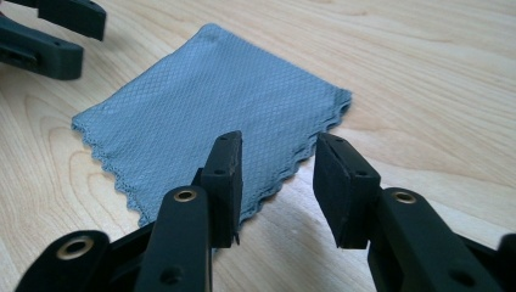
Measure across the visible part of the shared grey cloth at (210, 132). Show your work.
Real span ≈ 12.5 cm
Endpoints: (125, 192), (301, 69)
Apparent span = √((301 − 125)² + (192 − 69)²) = 215 px
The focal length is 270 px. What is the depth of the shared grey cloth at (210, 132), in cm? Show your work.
Distance from the camera = focal length × real span ÷ apparent span = 270 × 12.5 ÷ 215 = 15.7 cm
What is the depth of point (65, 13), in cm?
17.8
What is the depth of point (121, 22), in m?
0.23
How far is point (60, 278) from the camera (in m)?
0.05
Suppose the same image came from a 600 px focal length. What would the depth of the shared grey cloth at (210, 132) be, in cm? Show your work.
Distance from the camera = focal length × real span ÷ apparent span = 600 × 12.5 ÷ 215 = 34.9 cm
